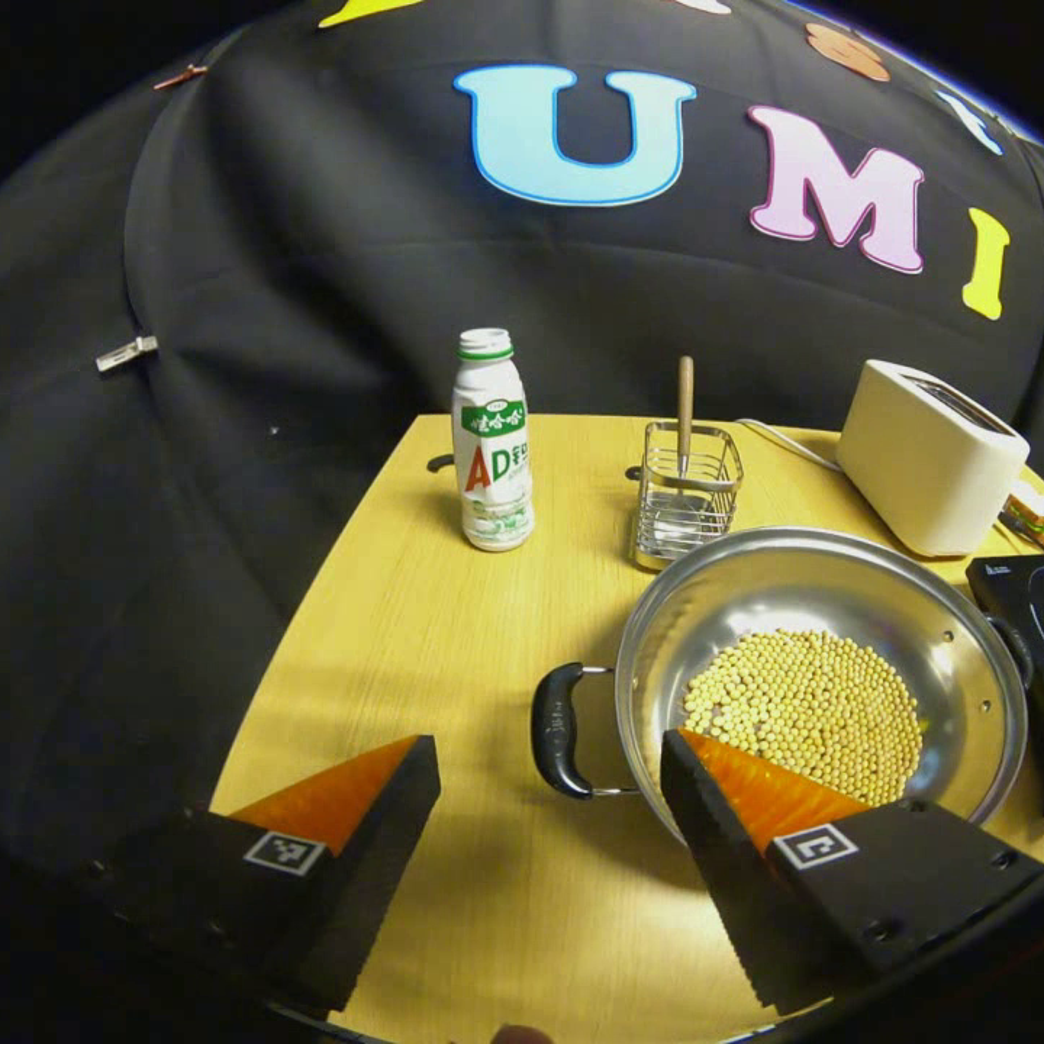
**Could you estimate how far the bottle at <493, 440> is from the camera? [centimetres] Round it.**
33 cm

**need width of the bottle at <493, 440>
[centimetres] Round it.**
5 cm

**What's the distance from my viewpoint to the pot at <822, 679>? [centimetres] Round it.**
27 cm

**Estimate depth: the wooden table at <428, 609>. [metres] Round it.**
0.34 m

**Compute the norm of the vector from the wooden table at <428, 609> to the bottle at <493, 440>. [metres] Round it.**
0.15 m

